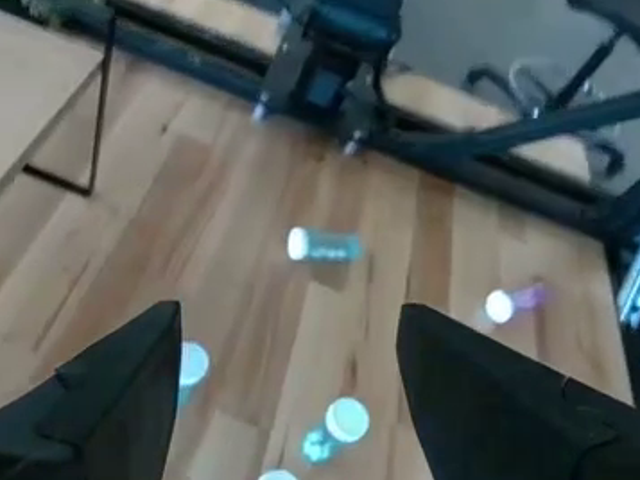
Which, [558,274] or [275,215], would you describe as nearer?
[275,215]

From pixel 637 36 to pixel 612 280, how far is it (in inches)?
66.13

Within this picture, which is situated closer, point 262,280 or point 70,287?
point 70,287

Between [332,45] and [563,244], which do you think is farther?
[563,244]

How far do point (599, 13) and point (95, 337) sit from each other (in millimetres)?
2114

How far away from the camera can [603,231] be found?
27.32 inches

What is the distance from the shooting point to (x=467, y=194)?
0.67 metres

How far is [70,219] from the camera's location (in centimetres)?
46.4

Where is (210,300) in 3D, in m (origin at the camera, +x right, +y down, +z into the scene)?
(-0.090, 0.049, 0.468)

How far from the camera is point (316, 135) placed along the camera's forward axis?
0.64m

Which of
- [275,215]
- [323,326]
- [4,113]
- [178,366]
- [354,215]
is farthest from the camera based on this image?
[354,215]

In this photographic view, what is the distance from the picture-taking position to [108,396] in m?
0.07

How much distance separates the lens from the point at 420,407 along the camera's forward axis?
9.8 cm

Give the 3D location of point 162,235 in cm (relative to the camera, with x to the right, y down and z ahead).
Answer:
(-13.6, -0.4, 48.8)

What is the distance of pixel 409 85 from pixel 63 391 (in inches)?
29.39

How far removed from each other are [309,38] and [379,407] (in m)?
0.37

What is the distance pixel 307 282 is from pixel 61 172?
23.8cm

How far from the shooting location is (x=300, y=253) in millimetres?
520

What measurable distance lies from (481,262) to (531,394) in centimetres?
55.5

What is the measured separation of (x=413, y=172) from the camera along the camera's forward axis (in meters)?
0.66

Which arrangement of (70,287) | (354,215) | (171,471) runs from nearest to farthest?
(171,471) → (70,287) → (354,215)

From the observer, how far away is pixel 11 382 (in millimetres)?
371

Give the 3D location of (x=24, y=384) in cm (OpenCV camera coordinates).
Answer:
(-20.1, 9.9, 37.4)
